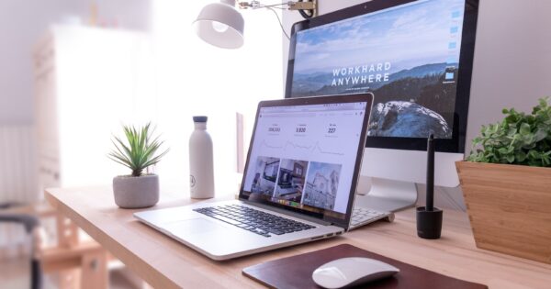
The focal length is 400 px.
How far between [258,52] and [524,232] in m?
1.33

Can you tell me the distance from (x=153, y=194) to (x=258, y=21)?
3.30ft

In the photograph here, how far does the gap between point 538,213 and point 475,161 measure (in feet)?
0.34

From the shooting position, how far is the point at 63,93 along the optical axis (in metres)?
2.10

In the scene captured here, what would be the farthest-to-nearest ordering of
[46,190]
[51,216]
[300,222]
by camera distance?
[51,216] > [46,190] > [300,222]

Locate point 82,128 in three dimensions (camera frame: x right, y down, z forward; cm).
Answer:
(-107, -9, 220)

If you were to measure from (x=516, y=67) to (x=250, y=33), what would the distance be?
1.16 meters

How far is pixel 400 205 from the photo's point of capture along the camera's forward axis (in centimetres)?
82

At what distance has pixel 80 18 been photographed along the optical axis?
1916mm

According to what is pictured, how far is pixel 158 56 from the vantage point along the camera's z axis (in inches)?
97.6

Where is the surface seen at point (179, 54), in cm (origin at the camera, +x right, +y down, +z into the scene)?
(-58, -55, 241)

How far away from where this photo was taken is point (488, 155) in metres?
0.54

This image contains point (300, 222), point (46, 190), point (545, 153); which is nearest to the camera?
point (545, 153)

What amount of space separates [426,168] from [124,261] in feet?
1.67

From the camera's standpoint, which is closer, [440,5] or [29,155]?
[440,5]

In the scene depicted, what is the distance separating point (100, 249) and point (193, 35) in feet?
4.19

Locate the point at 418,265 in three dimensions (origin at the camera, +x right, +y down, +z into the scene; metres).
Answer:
(0.18, 0.15, 0.49)

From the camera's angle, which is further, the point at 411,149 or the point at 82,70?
the point at 82,70

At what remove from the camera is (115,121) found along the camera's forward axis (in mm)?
2330

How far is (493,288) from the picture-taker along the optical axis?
0.41m

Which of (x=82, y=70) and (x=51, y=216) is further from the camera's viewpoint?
(x=82, y=70)

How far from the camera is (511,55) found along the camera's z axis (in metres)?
0.78

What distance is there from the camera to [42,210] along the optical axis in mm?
1727
